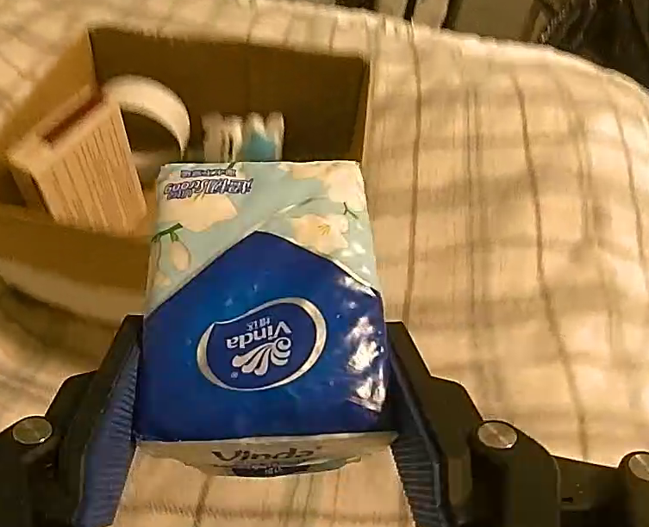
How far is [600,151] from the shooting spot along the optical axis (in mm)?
390

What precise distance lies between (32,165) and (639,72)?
1459 millimetres

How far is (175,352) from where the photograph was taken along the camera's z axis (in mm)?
103

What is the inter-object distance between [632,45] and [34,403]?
1.500 metres

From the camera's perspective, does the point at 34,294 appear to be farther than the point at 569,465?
Yes

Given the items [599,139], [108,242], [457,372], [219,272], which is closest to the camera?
[219,272]

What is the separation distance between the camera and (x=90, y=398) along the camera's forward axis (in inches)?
3.38

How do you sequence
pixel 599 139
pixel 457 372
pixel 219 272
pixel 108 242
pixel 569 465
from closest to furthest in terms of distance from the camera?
pixel 569 465
pixel 219 272
pixel 108 242
pixel 457 372
pixel 599 139

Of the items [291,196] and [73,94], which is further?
[73,94]

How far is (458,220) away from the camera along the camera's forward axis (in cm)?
37.8

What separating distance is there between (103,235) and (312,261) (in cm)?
16.4

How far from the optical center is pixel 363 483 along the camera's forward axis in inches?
9.04

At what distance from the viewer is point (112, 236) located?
0.241 meters

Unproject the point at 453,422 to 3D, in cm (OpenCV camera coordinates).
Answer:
(2.3, 2.8, 8.9)

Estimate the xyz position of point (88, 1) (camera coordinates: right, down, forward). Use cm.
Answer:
(-26.7, -29.6, 50.9)

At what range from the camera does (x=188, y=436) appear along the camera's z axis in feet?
0.313

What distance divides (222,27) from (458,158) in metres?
0.300

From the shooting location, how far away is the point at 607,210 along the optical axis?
36.5 cm

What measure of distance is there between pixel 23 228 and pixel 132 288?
6.7cm

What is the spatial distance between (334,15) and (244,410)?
784 millimetres

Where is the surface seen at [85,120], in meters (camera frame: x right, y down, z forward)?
(-0.143, -0.084, 0.288)

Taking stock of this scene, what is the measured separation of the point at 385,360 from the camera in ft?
0.350

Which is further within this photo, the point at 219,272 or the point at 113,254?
the point at 113,254
